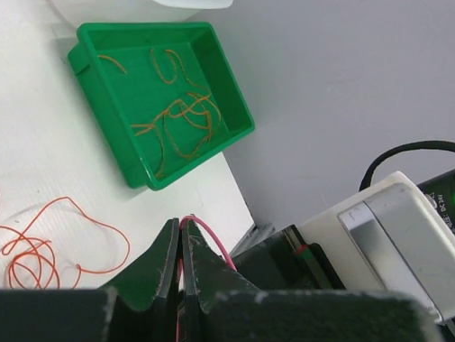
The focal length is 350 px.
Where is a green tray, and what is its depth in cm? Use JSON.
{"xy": [131, 97], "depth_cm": 58.9}
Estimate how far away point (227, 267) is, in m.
0.092
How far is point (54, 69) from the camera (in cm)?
49.3
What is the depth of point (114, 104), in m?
0.479
